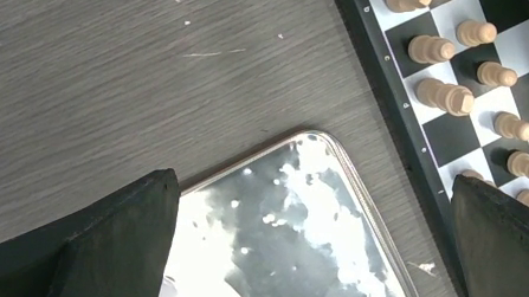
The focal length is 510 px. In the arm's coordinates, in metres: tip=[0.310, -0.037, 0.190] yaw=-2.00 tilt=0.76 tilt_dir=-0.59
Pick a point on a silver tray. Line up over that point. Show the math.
Silver tray: pixel (357, 191)
Spot straight below the gripper: (270, 115)
Gap right in the picture: about 0.057 m
Gap up in the picture: about -0.050 m
Picture right, in the arm's axes = (cos(yaw), sin(yaw)) = (cos(-2.00), sin(-2.00)) = (-0.416, -0.909)
Picture up, in the arm's axes = (-sin(yaw), cos(yaw)) = (0.909, -0.416)
Move = gap right * picture right + gap up * picture up = 0.057 * (-0.416, -0.909) + (-0.050) * (0.909, -0.416) = (-0.069, -0.031) m
Target = tip + move = (0.310, -0.037) + (-0.069, -0.031) = (0.241, -0.068) m
Distance to move = sqrt((-0.069)^2 + (-0.031)^2) = 0.076 m
Lined up before moving (within 0.02 m)? 0.076 >= 0.02, so no
